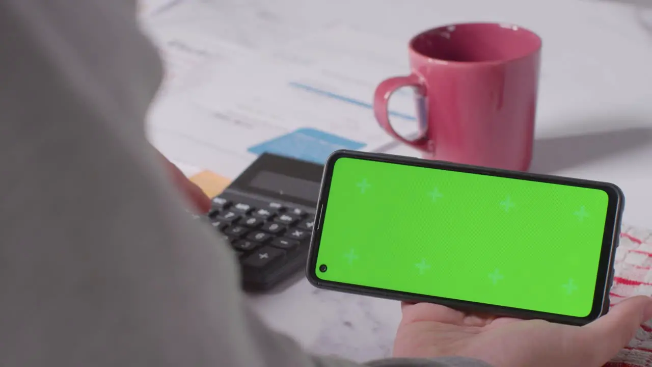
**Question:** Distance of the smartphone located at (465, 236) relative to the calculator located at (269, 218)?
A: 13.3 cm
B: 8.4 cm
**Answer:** A

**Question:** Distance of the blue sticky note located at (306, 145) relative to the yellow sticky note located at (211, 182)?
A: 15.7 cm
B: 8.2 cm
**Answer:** B

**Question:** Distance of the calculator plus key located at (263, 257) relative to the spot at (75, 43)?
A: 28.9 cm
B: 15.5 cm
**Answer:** A

